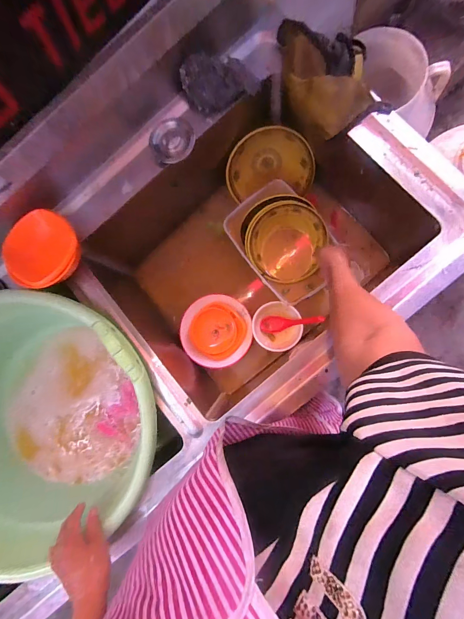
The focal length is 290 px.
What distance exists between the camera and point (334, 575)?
0.131 metres

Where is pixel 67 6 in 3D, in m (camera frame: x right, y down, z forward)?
(-0.206, -0.378, 0.364)

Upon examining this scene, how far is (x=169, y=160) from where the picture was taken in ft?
1.796

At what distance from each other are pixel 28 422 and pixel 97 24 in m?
0.765

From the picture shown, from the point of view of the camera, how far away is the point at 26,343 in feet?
2.141

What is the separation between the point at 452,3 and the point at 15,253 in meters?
1.335

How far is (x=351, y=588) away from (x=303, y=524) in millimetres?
32

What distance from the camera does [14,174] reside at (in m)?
0.451

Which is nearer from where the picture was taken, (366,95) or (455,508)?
(455,508)

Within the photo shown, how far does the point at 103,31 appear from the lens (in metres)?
0.415

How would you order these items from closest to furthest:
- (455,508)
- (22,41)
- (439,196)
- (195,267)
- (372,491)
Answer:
(455,508) → (372,491) → (22,41) → (439,196) → (195,267)

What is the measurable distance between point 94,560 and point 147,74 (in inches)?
31.53

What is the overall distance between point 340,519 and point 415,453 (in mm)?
48

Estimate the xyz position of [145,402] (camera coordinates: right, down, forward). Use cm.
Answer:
(-14.2, 15.2, 48.0)

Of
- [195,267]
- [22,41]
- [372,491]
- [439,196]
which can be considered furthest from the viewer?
[195,267]

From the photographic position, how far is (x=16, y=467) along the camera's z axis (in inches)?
25.46

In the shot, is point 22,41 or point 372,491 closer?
point 372,491

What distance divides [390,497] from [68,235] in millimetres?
537

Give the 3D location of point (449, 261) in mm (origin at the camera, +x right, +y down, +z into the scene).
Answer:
(340, -74, 456)

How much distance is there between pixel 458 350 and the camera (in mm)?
1126

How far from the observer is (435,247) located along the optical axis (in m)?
0.465

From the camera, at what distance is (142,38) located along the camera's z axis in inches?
17.45

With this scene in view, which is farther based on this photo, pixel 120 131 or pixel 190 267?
pixel 190 267
